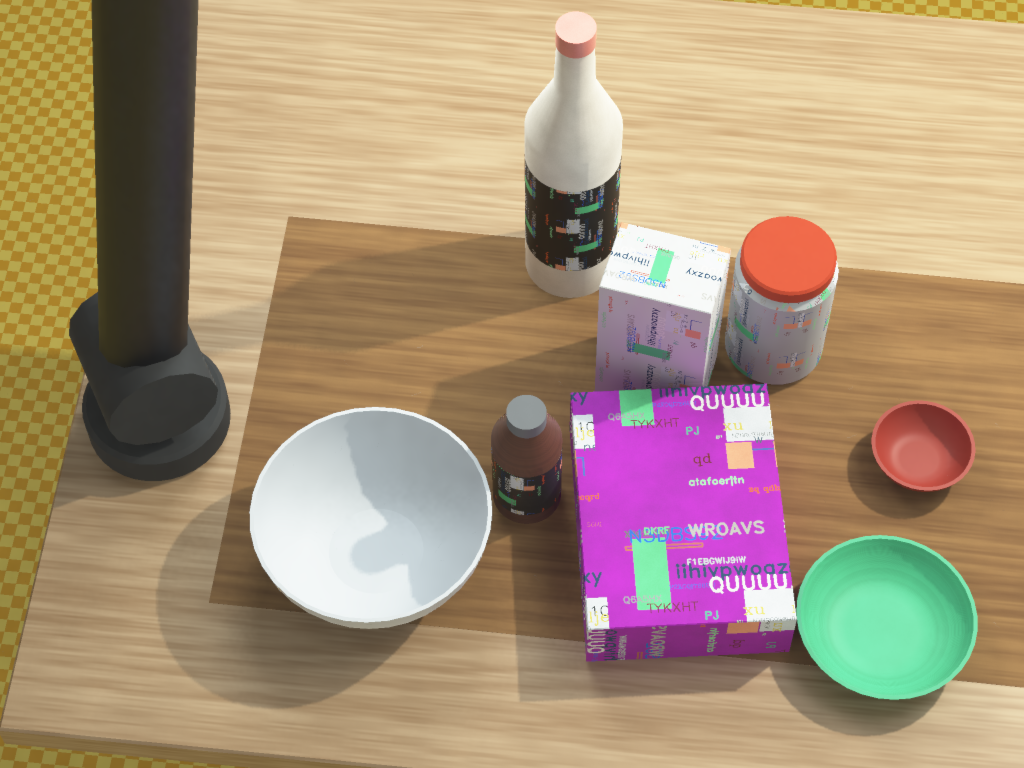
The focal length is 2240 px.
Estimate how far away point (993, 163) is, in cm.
193.2
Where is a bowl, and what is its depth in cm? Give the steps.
Position in the image: (371, 517)
Edges: (250, 518), (491, 518)
Apparent size = 491 - 250 = 241 px
Physical size ~ 18.2 cm
Distance from the camera = focal length * physical size / apparent size = 2240 * 18.2 / 241 = 169.2 cm
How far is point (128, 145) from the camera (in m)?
1.471
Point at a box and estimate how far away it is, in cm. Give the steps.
Position in the image: (659, 311)
Edges: (598, 305), (720, 321)
Apparent size = sqrt((720 - 598)**2 + (321 - 305)**2) = 123 px
Physical size ~ 9.5 cm
Distance from the camera = focal length * physical size / apparent size = 2240 * 9.5 / 123 = 173.0 cm
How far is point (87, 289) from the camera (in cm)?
271.4
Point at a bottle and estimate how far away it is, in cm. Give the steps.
Position in the image: (526, 461)
Edges: (492, 459), (561, 459)
Apparent size = 561 - 492 = 69 px
Physical size ~ 5.2 cm
Distance from the camera = focal length * physical size / apparent size = 2240 * 5.2 / 69 = 168.8 cm
